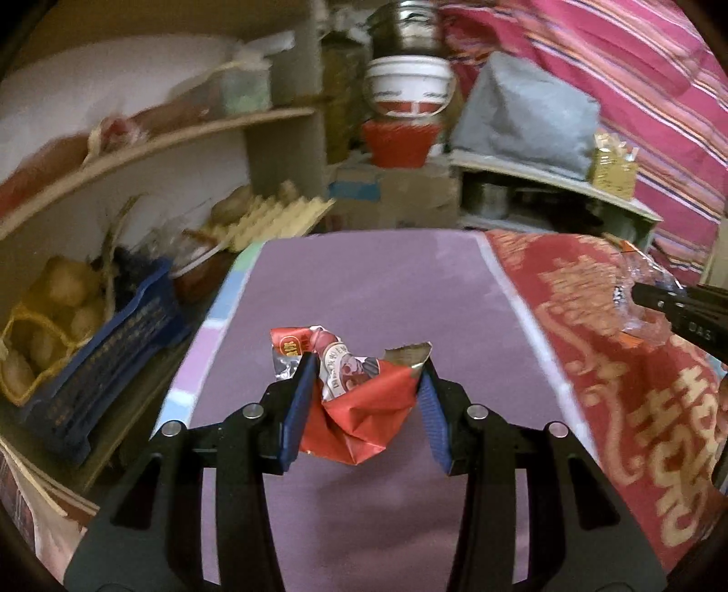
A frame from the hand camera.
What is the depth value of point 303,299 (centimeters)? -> around 31.8 cm
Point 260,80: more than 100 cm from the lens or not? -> nope
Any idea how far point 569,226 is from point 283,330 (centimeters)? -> around 95.9 cm
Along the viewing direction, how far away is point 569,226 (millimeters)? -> around 727 mm
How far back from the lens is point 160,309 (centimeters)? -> around 32.7 cm
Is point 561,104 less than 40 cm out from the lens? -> nope
